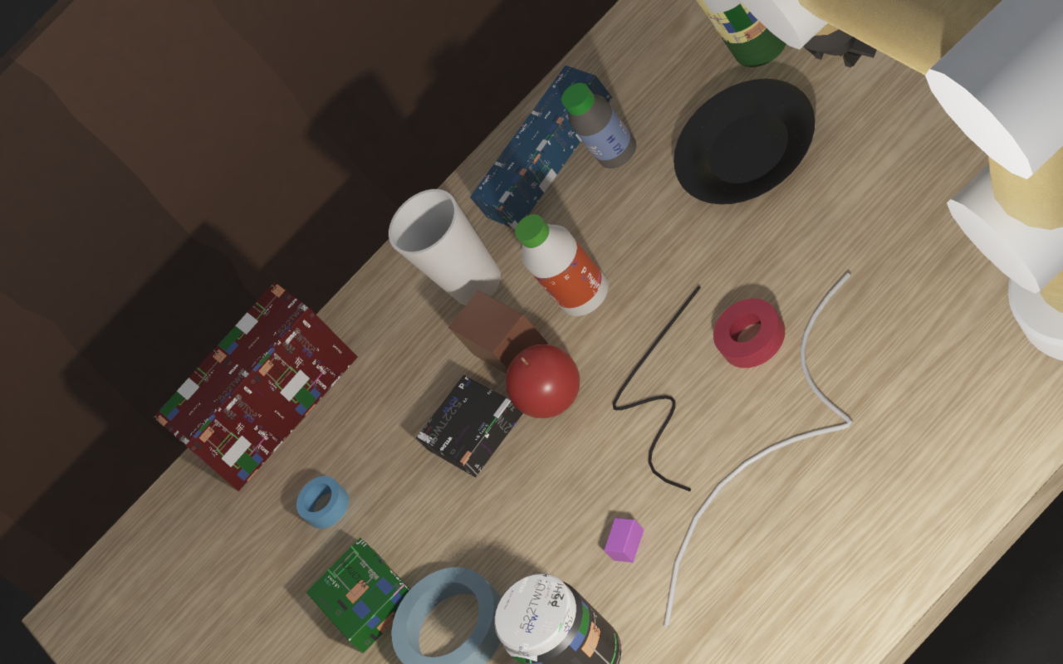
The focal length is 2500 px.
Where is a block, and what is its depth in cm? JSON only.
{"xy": [494, 331], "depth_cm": 241.1}
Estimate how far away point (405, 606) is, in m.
2.321
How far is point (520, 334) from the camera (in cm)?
241.3
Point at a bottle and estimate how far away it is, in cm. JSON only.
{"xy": [599, 126], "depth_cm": 247.9}
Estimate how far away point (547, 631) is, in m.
2.129
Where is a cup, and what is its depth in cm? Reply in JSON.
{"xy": [443, 245], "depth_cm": 242.9}
